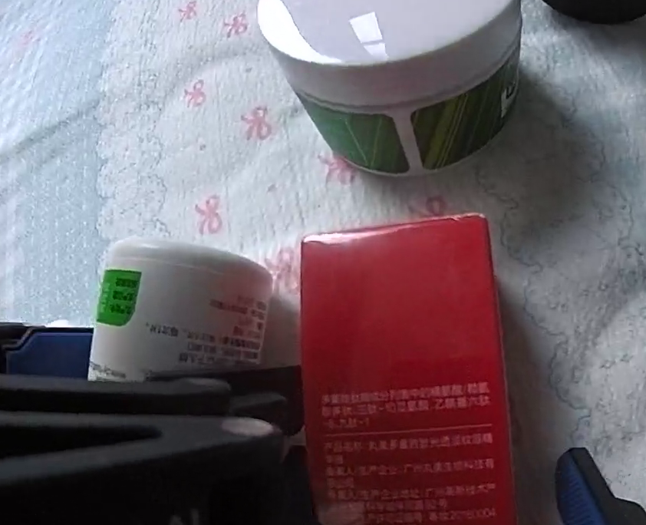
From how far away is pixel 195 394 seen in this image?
0.074 meters

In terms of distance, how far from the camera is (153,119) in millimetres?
189

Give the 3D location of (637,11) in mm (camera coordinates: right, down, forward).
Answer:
(99, -93, 119)

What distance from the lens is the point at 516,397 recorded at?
0.361ft

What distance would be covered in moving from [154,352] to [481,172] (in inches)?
3.95

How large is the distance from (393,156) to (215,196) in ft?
0.220

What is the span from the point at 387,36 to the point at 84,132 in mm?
173

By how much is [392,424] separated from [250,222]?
0.091 meters

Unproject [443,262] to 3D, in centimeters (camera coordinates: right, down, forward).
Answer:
(2.4, 0.0, 9.1)

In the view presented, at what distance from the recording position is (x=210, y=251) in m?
0.111

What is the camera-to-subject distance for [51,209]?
0.660 feet

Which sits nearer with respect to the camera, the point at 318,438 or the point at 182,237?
the point at 318,438

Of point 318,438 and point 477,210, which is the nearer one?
point 318,438

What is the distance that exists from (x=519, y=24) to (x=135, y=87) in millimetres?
171

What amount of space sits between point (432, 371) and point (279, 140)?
4.20 inches

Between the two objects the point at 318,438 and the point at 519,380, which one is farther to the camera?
the point at 519,380

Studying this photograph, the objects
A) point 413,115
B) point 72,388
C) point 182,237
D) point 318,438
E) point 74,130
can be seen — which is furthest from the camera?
point 74,130

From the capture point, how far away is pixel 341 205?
146 millimetres

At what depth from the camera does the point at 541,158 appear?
0.126 m

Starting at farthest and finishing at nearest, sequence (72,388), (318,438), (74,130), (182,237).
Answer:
(74,130)
(182,237)
(318,438)
(72,388)

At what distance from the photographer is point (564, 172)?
4.82 inches

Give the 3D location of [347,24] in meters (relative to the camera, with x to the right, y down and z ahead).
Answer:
(0.003, -0.057, 0.102)

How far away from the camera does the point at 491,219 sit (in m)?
0.126
